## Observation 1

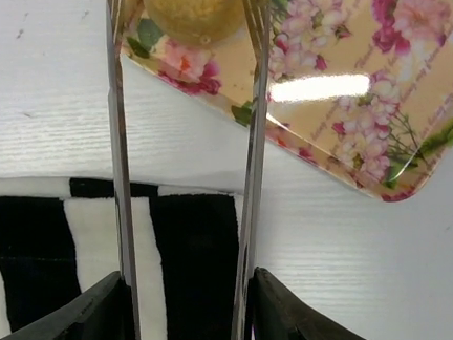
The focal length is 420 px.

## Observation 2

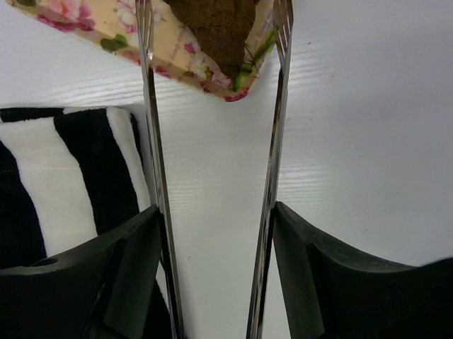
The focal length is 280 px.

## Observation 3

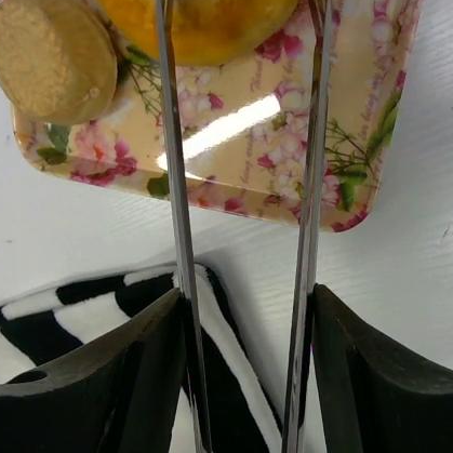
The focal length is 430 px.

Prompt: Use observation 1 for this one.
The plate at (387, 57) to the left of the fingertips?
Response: no

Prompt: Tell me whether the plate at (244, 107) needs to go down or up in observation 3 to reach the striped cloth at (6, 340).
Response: down

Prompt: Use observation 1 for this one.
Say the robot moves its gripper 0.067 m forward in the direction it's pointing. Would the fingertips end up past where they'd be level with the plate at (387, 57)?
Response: no

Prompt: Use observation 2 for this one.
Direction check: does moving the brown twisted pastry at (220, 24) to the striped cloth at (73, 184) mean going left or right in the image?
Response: left

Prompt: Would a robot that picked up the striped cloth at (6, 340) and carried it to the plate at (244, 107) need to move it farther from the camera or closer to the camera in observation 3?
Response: closer

